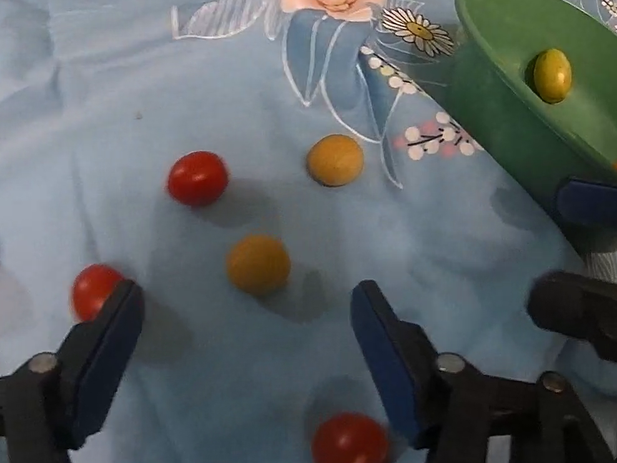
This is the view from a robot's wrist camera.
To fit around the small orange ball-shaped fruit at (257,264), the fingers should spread 1 inch.
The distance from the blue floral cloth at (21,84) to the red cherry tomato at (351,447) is 10 inches.
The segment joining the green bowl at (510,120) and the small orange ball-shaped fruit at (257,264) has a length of 5 inches.
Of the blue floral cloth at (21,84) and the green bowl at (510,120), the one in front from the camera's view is the green bowl.
